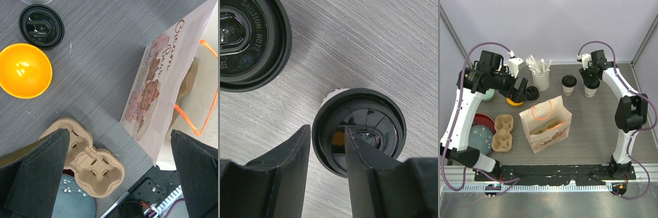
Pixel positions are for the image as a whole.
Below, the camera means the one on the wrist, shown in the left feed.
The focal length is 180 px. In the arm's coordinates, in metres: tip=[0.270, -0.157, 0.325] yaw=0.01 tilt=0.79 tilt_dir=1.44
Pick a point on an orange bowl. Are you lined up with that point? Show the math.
Orange bowl: at (23, 70)
Spot straight below the gripper: (103, 105)
Error right in the picture ≈ -0.176 m
Error up in the picture ≈ 0.081 m
Picture right, in the arm's axes = (cos(yaw), sin(yaw)) = (cos(0.01), sin(0.01)) = (1.000, 0.010)
Picture up, in the arm's axes = (-sin(yaw), cos(yaw)) = (-0.010, 1.000)
Move = error right × picture right + error up × picture up = -0.176 × (1.000, 0.010) + 0.081 × (-0.010, 1.000) = (-0.177, 0.079) m
Target = tip + move = (0.270, -0.157) + (-0.177, 0.079) = (0.093, -0.078) m
Length of the move = √((-0.177)² + 0.079²) = 0.194 m
Lined up (within 0.02 m)? 0.194 ≥ 0.02, so no
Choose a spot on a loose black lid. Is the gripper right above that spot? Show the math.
Loose black lid: at (41, 26)
Spot straight below the gripper: (103, 105)
Error right in the picture ≈ -0.129 m
Error up in the picture ≈ 0.169 m
Picture right, in the arm's axes = (cos(yaw), sin(yaw)) = (cos(0.01), sin(0.01)) = (1.000, 0.010)
Picture up, in the arm's axes = (-sin(yaw), cos(yaw)) = (-0.010, 1.000)
Move = error right × picture right + error up × picture up = -0.129 × (1.000, 0.010) + 0.169 × (-0.010, 1.000) = (-0.131, 0.168) m
Target = tip + move = (0.270, -0.157) + (-0.131, 0.168) = (0.139, 0.011) m
Length of the move = √((-0.131)² + 0.168²) = 0.213 m
Lined up (within 0.02 m)? 0.213 ≥ 0.02, so no
